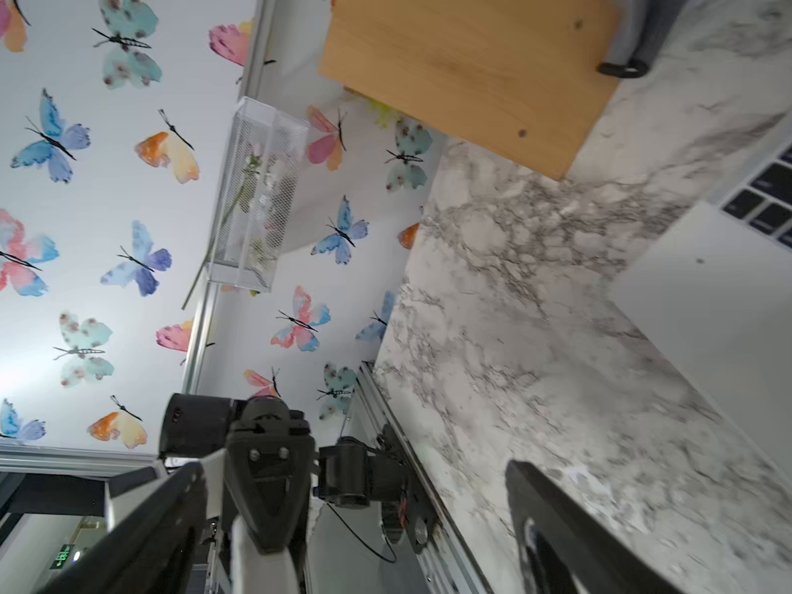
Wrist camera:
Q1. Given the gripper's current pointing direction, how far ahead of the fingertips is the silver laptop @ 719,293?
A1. Ignoring sideways offset, the silver laptop @ 719,293 is ahead of the fingertips along the tool axis by 155 mm.

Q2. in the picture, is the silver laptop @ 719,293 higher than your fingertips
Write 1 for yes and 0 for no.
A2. 1.

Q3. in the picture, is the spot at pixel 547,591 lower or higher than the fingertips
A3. In the picture, the spot at pixel 547,591 appears lower than the fingertips.

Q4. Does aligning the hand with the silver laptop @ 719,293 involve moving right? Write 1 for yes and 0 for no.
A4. 1

